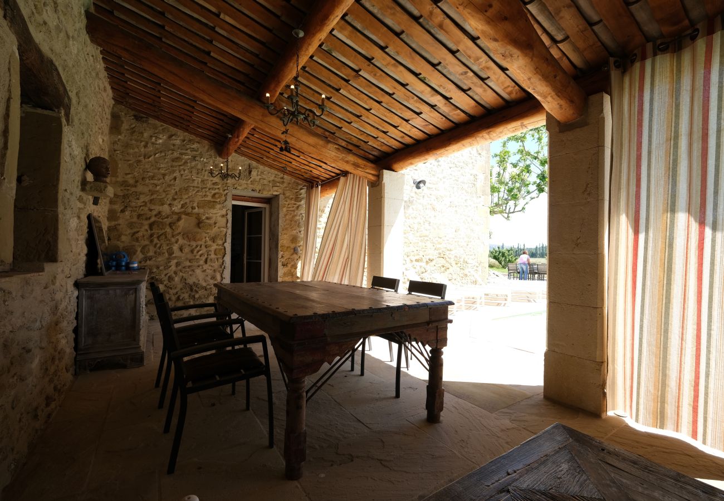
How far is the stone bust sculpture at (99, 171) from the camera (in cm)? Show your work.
Edge pixels: (98, 156), (98, 181)
Physical size ≈ 24.3 cm
Size in pixels = 181 - 156 = 25 px
Focal length ≈ 330 px
Distance = focal length * physical size / size in pixels = 330 * 24.3 / 25 = 320.8 cm
